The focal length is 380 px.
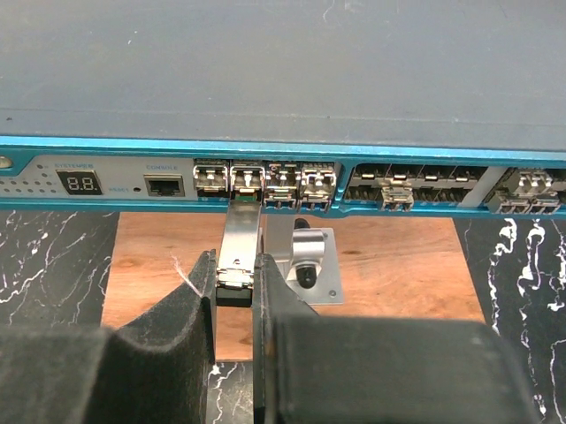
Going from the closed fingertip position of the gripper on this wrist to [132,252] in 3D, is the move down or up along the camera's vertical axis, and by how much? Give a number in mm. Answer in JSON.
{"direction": "down", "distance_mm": 29}

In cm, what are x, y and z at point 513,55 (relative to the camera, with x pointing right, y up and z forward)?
(12.1, 8.3, 20.9)

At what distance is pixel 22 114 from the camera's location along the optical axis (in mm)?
144

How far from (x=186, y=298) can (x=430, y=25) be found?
21.0 centimetres

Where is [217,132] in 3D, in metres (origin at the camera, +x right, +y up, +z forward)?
(-0.026, 0.031, 0.148)

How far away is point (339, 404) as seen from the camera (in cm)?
3.0

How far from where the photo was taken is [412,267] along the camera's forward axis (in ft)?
1.59

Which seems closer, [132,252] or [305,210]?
[305,210]

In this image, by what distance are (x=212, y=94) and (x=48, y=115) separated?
66 mm

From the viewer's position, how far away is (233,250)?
0.14 m

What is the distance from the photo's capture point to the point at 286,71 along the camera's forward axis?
179mm

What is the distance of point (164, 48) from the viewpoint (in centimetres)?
18.2

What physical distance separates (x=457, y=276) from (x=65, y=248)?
1.585 feet

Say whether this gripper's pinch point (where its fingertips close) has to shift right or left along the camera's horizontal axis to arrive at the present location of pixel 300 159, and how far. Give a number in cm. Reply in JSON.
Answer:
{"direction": "right", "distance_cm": 2.4}

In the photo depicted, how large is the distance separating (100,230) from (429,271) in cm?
41.4

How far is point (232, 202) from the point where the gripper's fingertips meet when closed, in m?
0.03

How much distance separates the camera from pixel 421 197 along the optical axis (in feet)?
0.60

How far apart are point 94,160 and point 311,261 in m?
0.29

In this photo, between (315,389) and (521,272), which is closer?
(315,389)

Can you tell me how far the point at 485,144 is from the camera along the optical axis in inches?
6.32

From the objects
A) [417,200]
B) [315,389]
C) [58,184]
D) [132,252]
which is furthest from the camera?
[132,252]

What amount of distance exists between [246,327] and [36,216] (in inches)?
11.80

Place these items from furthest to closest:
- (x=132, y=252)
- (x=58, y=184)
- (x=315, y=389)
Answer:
1. (x=132, y=252)
2. (x=58, y=184)
3. (x=315, y=389)

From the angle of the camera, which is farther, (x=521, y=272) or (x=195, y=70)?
(x=521, y=272)

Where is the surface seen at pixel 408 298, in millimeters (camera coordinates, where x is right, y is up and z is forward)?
(148, -103, 465)

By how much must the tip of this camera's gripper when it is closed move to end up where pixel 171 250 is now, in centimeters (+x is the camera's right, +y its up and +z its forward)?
(-11.7, -2.7, 30.4)

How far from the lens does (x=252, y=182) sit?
0.506 ft
